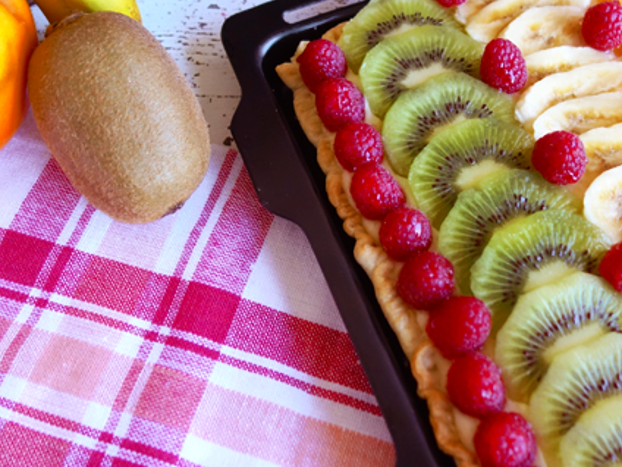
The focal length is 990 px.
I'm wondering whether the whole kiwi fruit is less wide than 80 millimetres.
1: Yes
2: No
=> 1
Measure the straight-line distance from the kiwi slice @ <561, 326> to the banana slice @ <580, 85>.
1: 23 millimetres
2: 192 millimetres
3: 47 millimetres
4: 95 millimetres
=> 4
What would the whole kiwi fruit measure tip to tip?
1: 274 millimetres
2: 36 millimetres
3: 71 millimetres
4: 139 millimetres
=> 3
